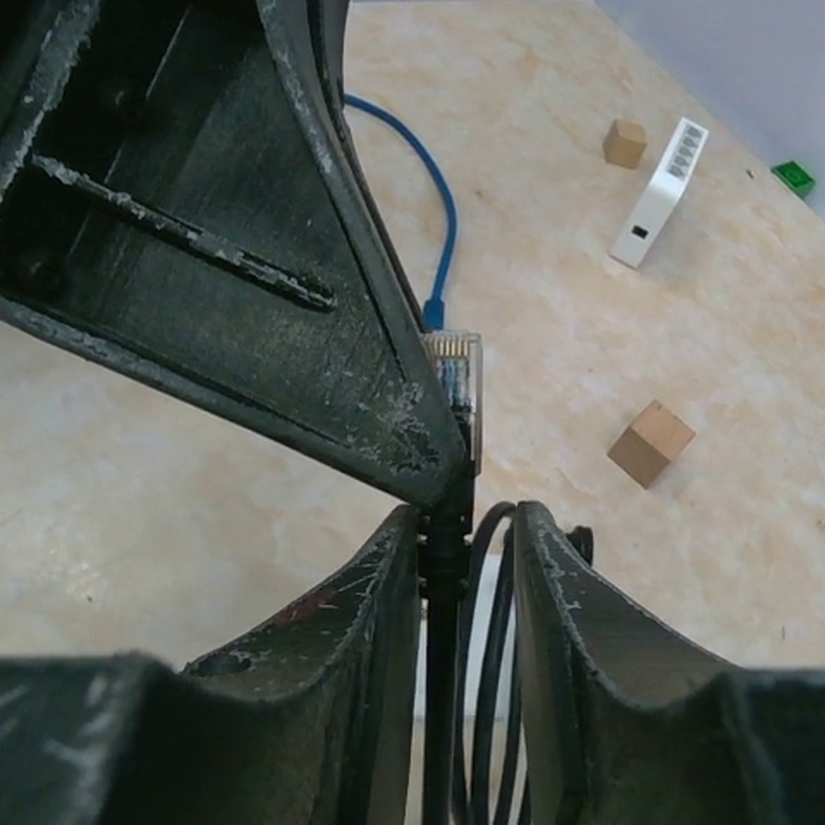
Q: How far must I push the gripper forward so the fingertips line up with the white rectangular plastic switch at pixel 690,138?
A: 40.0 cm
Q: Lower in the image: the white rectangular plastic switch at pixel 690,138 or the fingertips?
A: the fingertips
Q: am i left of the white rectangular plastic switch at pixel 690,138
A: yes
